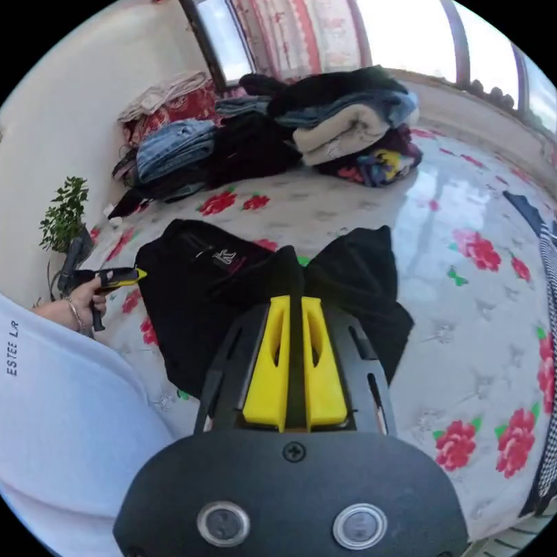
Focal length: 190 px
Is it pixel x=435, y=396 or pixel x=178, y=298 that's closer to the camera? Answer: Pixel x=435, y=396.
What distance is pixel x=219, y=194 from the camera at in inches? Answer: 24.6 inches.
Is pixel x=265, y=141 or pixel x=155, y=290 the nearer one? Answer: Pixel x=155, y=290.
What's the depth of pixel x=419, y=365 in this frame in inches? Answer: 7.9 inches.
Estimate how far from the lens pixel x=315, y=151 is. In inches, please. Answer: 18.6 inches.
